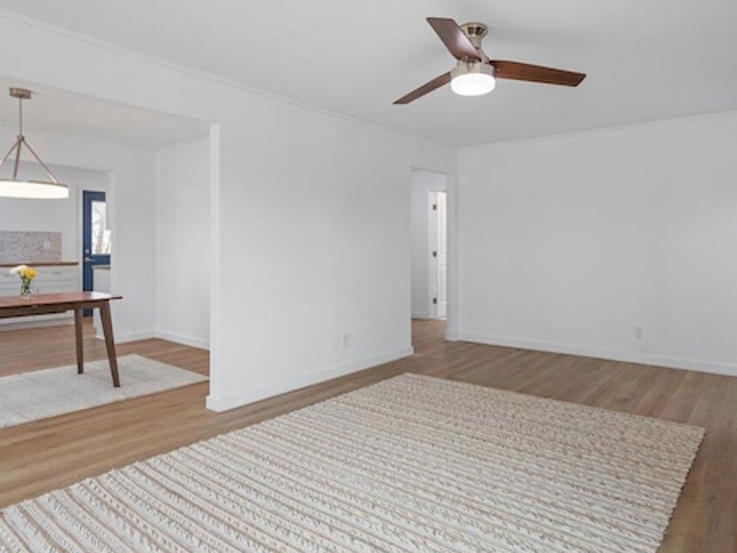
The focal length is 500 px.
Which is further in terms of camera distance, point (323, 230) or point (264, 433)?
point (323, 230)

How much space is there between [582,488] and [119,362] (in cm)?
473

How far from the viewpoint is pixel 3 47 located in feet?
9.26

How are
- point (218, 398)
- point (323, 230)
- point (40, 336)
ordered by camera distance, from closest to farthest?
point (218, 398)
point (323, 230)
point (40, 336)

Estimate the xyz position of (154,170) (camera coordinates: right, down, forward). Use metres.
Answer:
(-2.80, -1.42, 6.88)

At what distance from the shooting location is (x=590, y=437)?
305 centimetres

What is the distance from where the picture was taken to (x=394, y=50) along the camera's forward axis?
10.1 ft

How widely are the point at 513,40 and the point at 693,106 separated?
2.33m

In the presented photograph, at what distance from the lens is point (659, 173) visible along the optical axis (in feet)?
15.2

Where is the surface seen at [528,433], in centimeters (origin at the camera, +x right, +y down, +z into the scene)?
(104, 101, 316)

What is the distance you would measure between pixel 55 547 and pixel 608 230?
497cm

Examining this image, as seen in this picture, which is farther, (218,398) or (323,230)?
(323,230)

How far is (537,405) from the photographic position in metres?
3.70

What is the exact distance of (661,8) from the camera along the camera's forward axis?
236 centimetres

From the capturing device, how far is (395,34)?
285cm

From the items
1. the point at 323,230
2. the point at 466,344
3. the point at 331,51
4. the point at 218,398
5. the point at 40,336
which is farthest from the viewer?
the point at 40,336

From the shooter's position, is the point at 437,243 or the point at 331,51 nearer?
the point at 331,51

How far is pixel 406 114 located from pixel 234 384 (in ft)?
9.18

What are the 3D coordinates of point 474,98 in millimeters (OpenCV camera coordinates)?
(889, -1498, 4029)

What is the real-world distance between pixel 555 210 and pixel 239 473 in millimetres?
4225

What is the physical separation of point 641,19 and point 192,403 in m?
4.03

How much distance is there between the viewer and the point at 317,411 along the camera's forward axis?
12.4 ft

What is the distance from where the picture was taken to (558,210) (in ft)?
17.7
